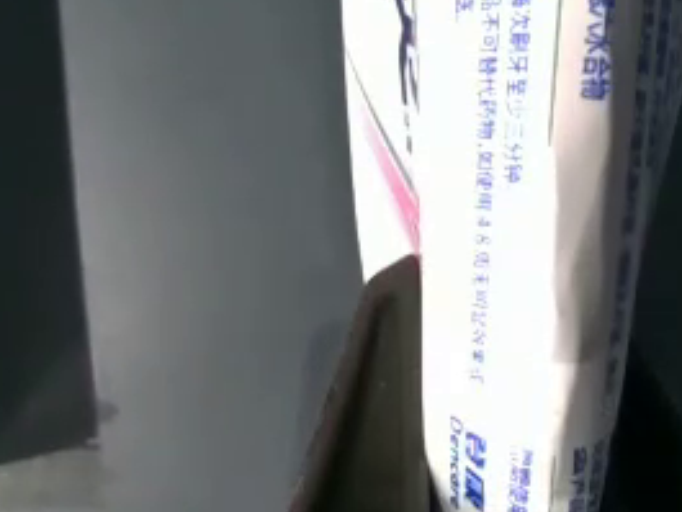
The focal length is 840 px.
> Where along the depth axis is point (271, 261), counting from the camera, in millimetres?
155 millimetres
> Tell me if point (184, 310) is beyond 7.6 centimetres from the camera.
yes
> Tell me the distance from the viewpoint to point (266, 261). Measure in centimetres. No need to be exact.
15 centimetres
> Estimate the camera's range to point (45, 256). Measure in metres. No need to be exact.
0.15 metres
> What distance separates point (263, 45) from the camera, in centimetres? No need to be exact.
15 centimetres
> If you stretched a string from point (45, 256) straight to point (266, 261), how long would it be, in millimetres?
38 millimetres
